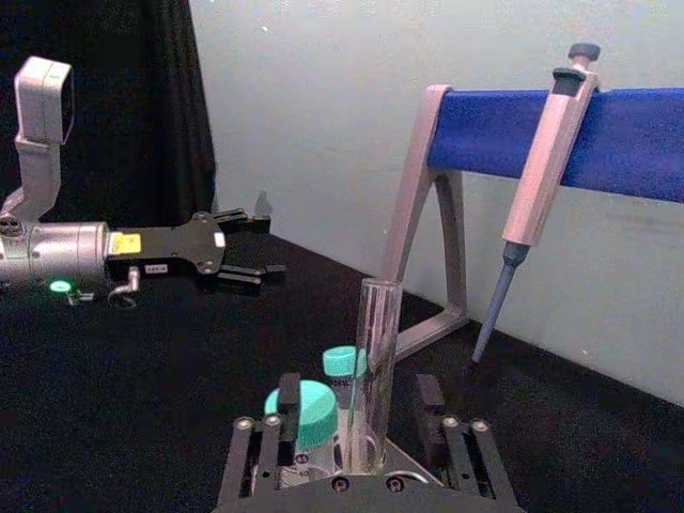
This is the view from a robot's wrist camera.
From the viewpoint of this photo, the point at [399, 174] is 57.4 cm away.
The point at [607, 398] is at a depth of 38.9 cm.
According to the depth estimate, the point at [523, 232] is 29.1 cm from the camera.
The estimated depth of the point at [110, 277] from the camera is 35.5 cm.
